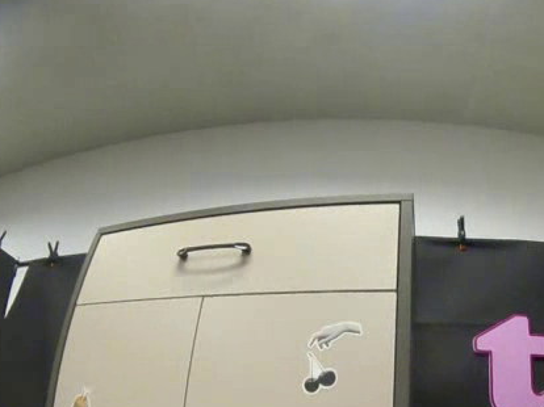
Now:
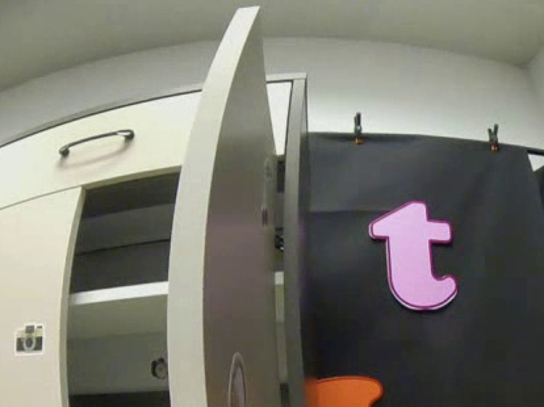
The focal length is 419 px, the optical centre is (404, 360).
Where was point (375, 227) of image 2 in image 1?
[478, 341]
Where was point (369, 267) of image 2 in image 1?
[472, 380]
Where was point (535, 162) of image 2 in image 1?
out of view
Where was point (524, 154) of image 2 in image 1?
out of view
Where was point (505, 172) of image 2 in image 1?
out of view
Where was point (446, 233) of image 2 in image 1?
out of view
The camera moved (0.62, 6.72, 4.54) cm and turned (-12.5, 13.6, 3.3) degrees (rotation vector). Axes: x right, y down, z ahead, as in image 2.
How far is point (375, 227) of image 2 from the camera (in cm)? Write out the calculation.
Same point in image 1: (478, 341)
Lens distortion: too large to triangulate
Depth ≈ 89.5 cm
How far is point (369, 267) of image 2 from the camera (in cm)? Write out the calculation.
Same point in image 1: (472, 380)
Lens distortion: too large to triangulate
Depth ≈ 89.0 cm
